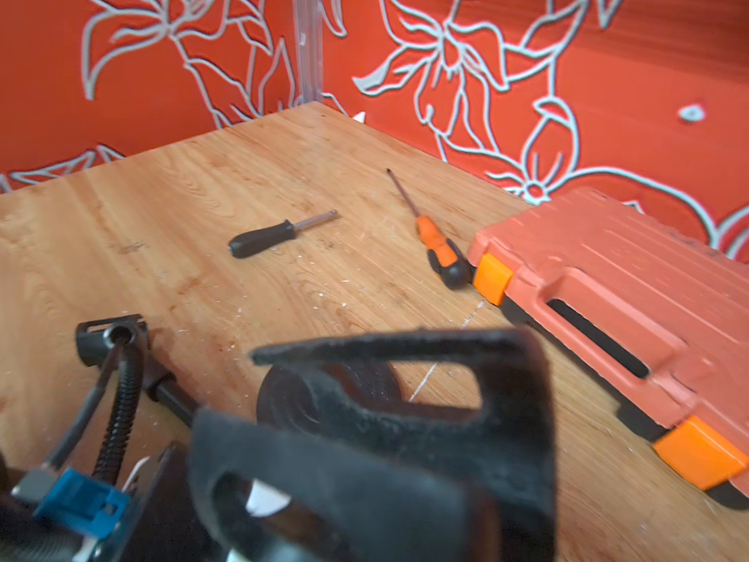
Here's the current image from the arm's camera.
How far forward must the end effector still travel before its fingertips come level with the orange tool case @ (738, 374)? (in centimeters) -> 14.1 cm
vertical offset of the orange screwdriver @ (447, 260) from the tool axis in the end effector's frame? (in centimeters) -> Down: 3.2 cm
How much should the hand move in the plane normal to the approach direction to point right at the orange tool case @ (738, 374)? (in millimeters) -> Right: 265 mm, down: 61 mm
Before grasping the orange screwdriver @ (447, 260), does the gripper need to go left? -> No
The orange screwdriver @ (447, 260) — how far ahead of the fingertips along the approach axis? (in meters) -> 0.283 m
